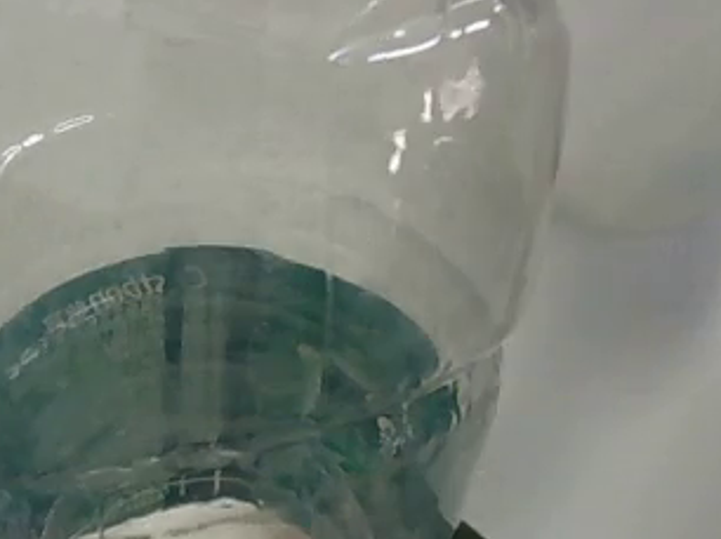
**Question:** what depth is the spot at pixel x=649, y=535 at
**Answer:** 56.4 cm.

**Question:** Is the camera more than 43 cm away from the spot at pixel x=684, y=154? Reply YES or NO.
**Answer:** YES.

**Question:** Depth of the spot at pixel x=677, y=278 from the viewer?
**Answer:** 69.4 cm.

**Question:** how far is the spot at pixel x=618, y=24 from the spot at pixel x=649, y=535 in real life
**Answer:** 29.5 cm.

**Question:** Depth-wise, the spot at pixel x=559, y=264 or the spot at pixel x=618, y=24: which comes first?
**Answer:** The spot at pixel x=618, y=24.

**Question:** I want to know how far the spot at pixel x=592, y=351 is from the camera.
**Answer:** 62.6 cm.

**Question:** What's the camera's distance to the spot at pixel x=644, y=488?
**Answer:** 58.2 cm.

